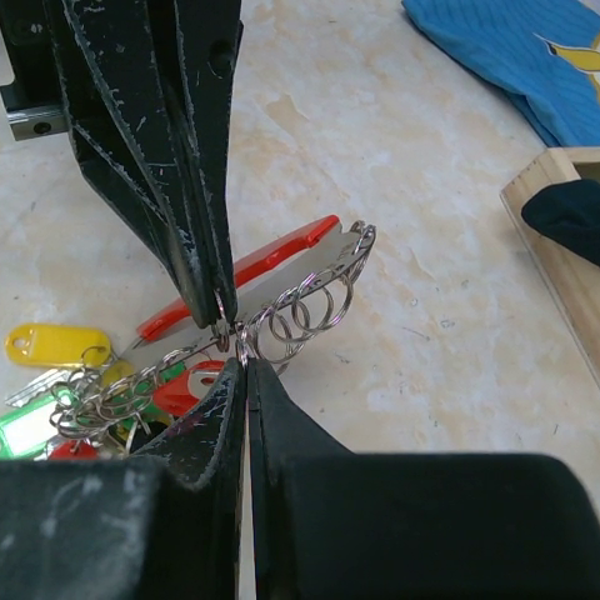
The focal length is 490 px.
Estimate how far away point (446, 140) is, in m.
0.39
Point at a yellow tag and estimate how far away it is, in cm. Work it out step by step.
Location: (34, 344)
Opposite edges: (5, 342), (110, 349)
Size in pixels = sqrt((110 - 5)^2 + (349 - 342)^2) = 105 px
Real size: about 4.9 cm
Depth = focal length * real size / size in pixels = 490 * 4.9 / 105 = 22.9 cm
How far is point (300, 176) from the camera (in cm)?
33.4
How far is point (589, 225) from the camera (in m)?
0.30
